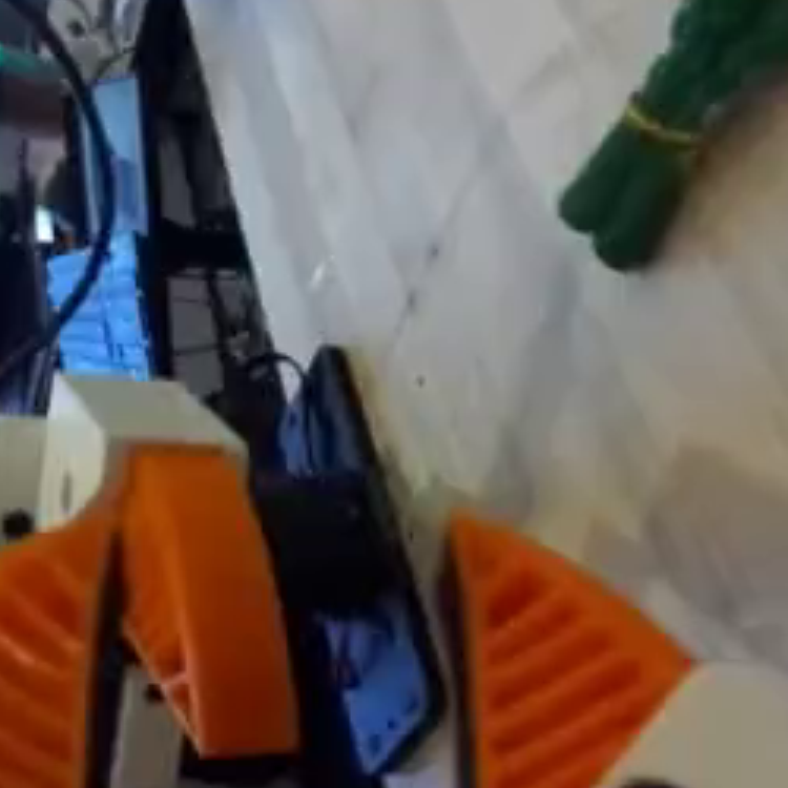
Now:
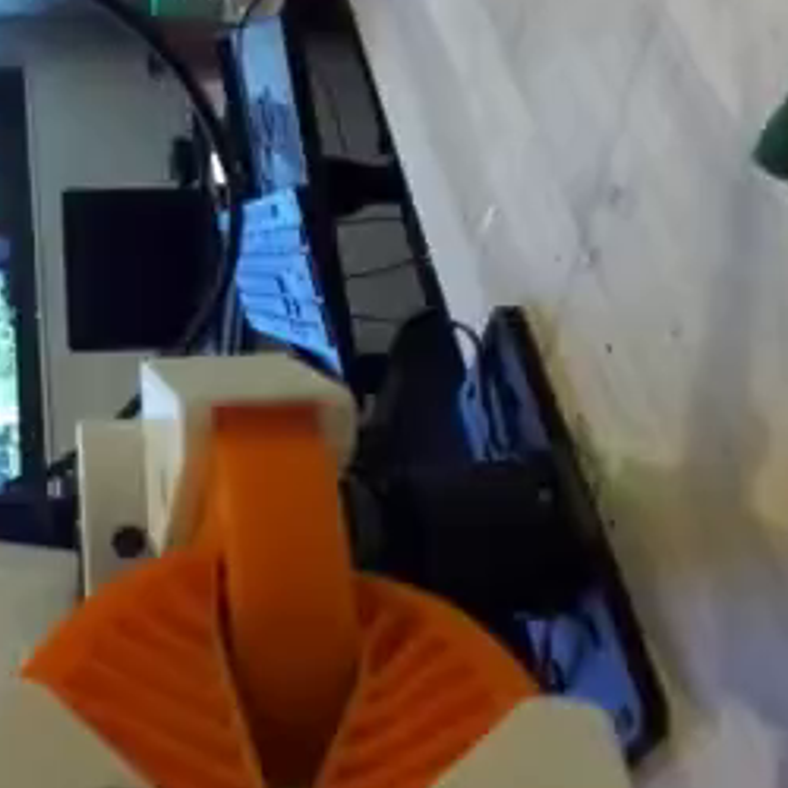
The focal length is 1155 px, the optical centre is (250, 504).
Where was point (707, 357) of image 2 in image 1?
[504, 389]
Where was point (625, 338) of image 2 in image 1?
[435, 375]
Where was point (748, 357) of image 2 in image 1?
[539, 388]
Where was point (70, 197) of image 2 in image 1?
out of view
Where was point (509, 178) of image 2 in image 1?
[340, 235]
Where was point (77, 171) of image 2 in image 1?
out of view
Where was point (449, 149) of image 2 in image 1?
[286, 208]
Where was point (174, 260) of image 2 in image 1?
out of view
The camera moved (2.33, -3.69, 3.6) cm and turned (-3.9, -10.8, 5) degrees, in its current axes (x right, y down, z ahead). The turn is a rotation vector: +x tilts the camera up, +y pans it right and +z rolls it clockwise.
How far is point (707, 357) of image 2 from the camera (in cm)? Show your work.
Same point in image 1: (504, 389)
Lens distortion: small
Corrected for the turn = (504, 389) rotated by (3.9, 10.8, -5) degrees = (733, 266)
Parallax in y = 266 - 357 = -91 px
Pixels from centre = 266 - 504 = -238 px
Depth = (focal length × move down - pixels from centre × move ahead) / parallax = (1155 × (-3.69) - (-238) × 3.6) / (-91) = (-4261.95 - (-856.8)) / (-91) = -3405.15 / (-91) = 37.4 cm
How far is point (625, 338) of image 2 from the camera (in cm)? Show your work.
Same point in image 1: (435, 375)
Lens distortion: small
Corrected for the turn = (435, 375) rotated by (3.9, 10.8, -5) degrees = (655, 260)
Parallax in y = 260 - 338 = -78 px
Pixels from centre = 260 - 504 = -244 px
Depth = (focal length × move down - pixels from centre × move ahead) / parallax = (1155 × (-3.69) - (-244) × 3.6) / (-78) = (-4261.95 - (-878.4)) / (-78) = -3383.55 / (-78) = 43.4 cm
